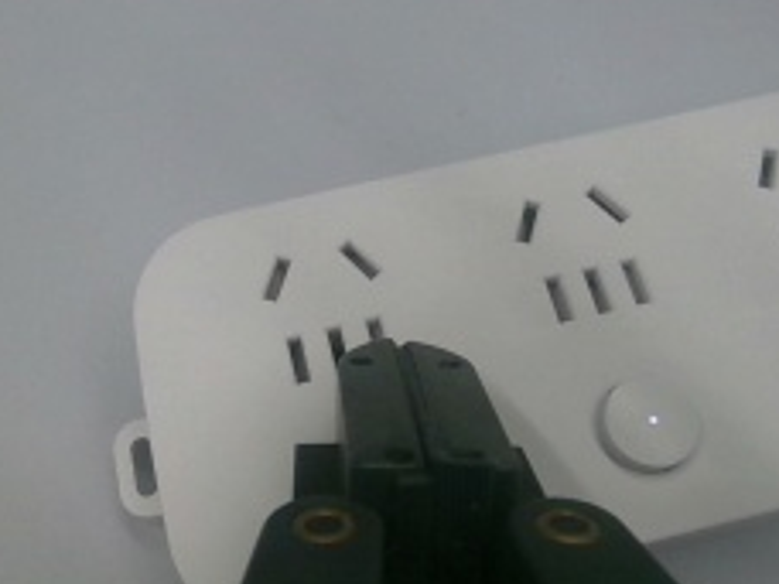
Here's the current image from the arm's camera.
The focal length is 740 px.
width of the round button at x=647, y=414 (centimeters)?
1.4 cm.
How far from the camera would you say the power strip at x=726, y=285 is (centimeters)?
11.5 cm.
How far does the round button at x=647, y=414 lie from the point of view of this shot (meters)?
0.107 m.
